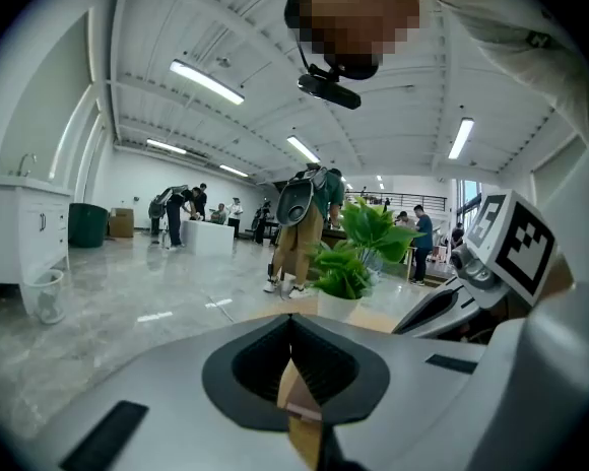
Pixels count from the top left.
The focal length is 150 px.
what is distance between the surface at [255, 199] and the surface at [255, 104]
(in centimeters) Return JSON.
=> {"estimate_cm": 364.2}
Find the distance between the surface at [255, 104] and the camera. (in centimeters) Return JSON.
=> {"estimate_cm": 222.8}
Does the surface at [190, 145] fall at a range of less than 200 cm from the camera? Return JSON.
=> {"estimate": false}
